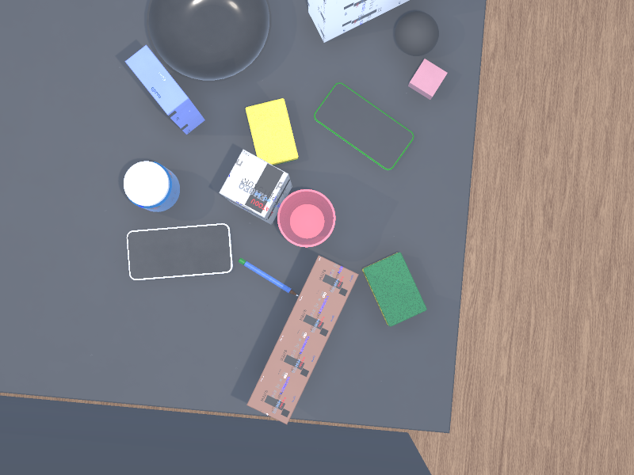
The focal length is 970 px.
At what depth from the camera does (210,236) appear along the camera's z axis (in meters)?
1.474

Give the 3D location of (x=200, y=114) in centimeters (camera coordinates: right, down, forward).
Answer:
(-17.2, -18.2, 143.4)

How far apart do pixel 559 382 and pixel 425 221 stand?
85.2cm

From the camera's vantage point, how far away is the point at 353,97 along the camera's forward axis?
1482 millimetres

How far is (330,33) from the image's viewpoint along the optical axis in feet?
4.775

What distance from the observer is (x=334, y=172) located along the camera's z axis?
148.6 cm

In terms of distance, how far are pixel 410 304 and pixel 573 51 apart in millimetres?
1013

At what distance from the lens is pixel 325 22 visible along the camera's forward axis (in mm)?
1374

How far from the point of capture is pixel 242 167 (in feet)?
4.232

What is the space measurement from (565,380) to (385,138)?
94.4cm

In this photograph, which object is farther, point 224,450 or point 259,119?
point 224,450

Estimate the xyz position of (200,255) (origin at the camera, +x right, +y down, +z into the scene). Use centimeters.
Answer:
(-17.6, 2.7, 147.3)

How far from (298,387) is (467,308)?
103.8 cm

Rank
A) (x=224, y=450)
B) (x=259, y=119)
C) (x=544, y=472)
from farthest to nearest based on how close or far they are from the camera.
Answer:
1. (x=544, y=472)
2. (x=224, y=450)
3. (x=259, y=119)

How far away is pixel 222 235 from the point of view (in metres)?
1.474

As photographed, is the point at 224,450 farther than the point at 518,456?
No

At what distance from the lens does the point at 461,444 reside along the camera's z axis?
215.9 cm
